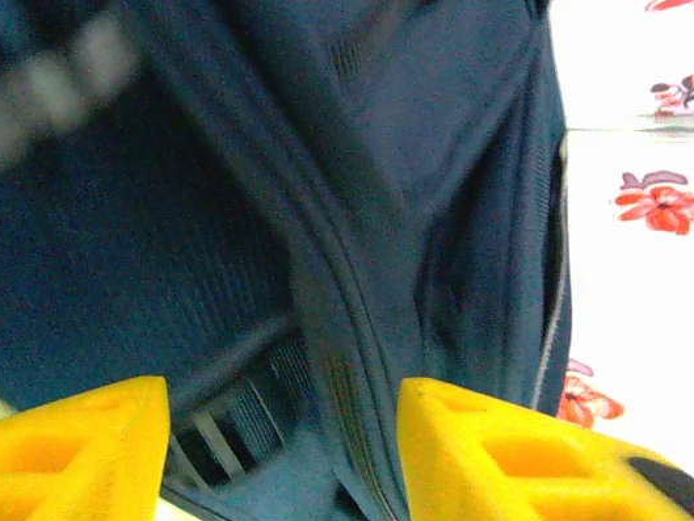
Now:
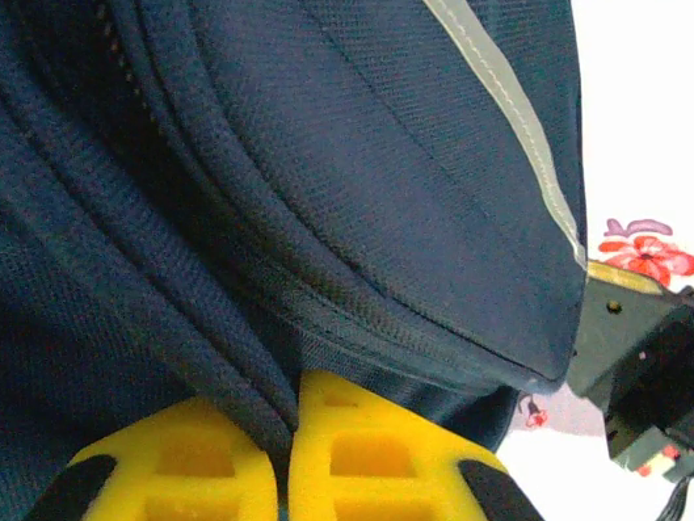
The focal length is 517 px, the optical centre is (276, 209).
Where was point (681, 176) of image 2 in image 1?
[599, 319]
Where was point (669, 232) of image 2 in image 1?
[591, 374]
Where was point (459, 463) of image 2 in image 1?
on the gripper
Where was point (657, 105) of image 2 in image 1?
[575, 249]
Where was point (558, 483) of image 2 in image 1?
out of view
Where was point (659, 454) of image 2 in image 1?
out of view
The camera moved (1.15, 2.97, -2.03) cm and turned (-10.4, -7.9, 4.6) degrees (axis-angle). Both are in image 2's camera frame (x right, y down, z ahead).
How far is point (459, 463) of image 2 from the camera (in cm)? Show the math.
Same point in image 1: it moves with the camera, so can't triangulate
Estimated depth ≈ 7.0 cm
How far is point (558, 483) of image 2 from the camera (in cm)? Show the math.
Same point in image 1: out of view, so can't triangulate
Estimated depth ≈ 70.4 cm
